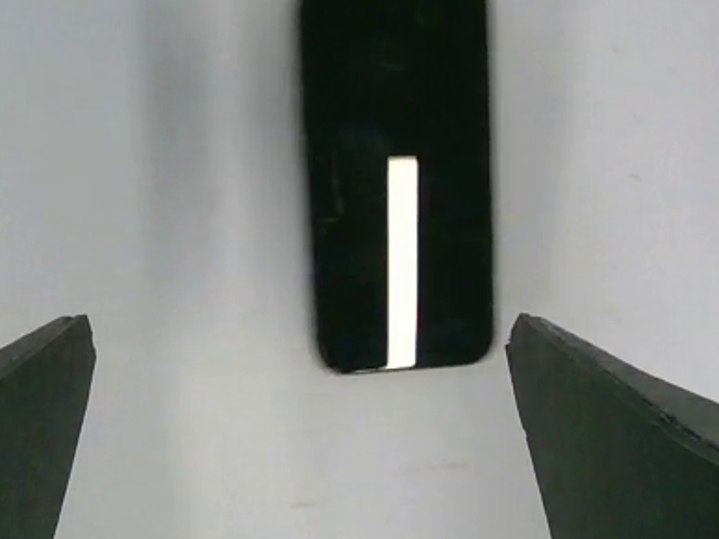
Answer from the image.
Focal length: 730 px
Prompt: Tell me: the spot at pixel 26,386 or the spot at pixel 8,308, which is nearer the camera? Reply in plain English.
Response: Looking at the spot at pixel 26,386 and the spot at pixel 8,308, what sits nearer the lens is the spot at pixel 26,386.

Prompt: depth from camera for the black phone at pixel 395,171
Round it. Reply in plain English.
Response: The black phone at pixel 395,171 appears at a camera distance of 28 cm.

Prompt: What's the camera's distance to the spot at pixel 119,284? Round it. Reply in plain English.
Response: The camera sees the spot at pixel 119,284 at a depth of 27 cm.

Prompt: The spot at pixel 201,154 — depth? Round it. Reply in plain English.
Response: The distance between the lens and the spot at pixel 201,154 is 27 cm.

